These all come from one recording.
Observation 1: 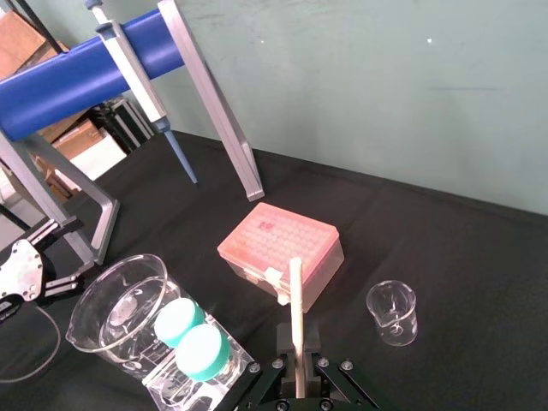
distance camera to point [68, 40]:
1616 mm
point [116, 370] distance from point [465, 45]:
675 mm
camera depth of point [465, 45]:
534 mm
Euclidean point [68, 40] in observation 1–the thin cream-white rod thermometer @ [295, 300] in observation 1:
1981 mm
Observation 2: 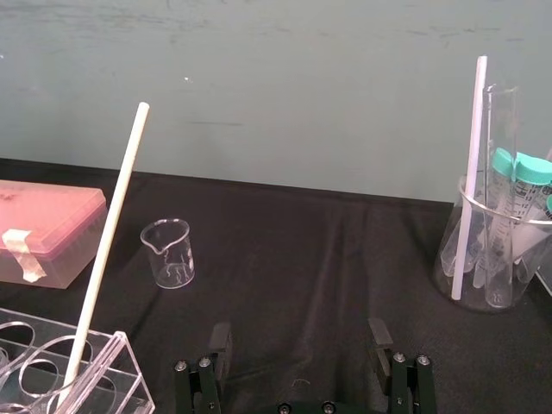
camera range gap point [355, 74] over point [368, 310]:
335 mm
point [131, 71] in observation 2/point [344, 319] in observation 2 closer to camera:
point [344, 319] in observation 2
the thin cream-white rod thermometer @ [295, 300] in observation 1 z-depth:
156 mm
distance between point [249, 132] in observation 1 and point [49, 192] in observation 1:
739 mm
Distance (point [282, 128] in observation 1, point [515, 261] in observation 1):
776 mm
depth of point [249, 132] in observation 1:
1138 mm
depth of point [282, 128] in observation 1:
1001 mm
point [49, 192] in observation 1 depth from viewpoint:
479 mm
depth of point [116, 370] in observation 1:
380 mm
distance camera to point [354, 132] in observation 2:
672 mm
